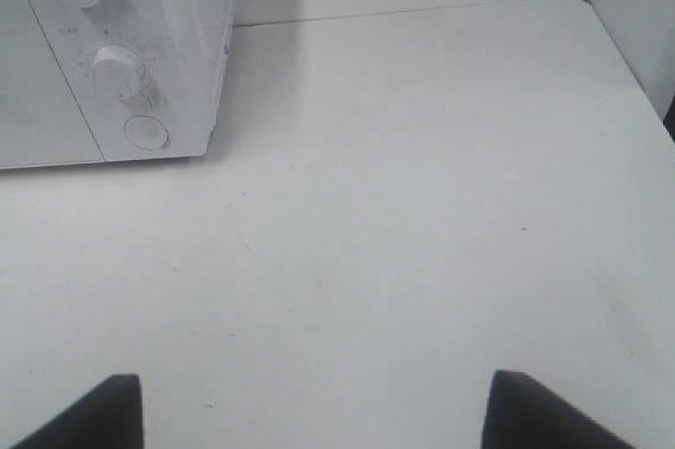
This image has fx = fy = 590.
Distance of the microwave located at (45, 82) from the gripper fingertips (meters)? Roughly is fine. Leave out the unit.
0.44
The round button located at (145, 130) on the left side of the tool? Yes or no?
yes
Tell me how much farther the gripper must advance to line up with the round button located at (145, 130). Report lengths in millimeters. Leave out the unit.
411
